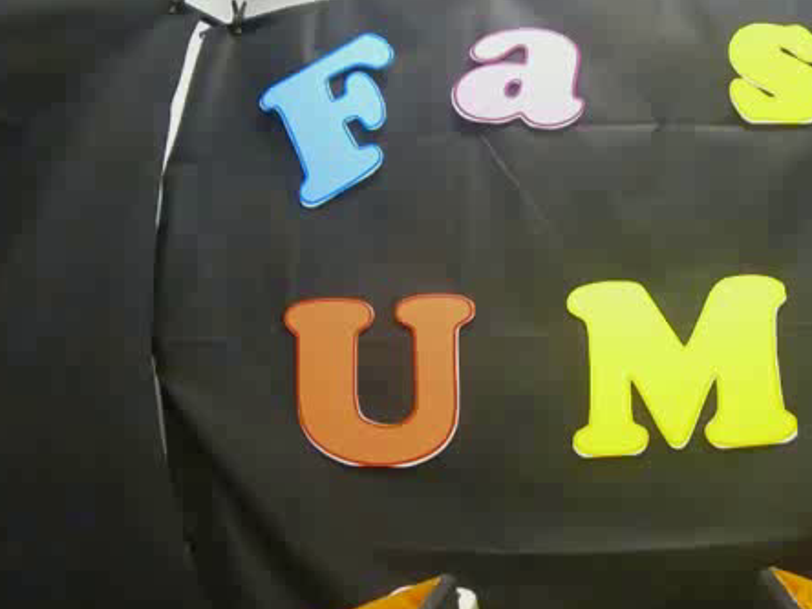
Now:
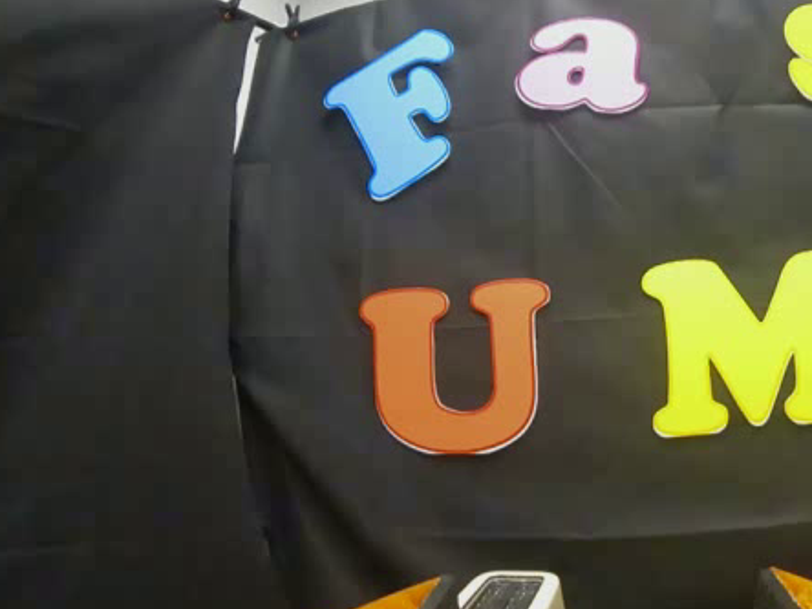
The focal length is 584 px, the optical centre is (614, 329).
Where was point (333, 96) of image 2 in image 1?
[270, 97]
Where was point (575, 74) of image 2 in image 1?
[512, 86]
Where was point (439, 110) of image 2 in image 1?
[374, 117]
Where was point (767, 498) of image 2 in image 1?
[684, 520]
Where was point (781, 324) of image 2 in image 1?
[705, 348]
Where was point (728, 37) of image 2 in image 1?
[672, 54]
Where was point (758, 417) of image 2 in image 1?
[678, 440]
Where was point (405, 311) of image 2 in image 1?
[329, 321]
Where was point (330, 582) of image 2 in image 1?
[253, 589]
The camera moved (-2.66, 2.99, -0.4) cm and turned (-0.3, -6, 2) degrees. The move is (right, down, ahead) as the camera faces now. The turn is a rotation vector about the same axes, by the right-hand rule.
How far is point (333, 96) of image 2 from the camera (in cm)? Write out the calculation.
In image 1: (270, 97)
Lens distortion: too large to triangulate
Estimated depth ≈ 94.4 cm
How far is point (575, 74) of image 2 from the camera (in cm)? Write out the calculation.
In image 1: (512, 86)
Lens distortion: too large to triangulate
Estimated depth ≈ 92.7 cm
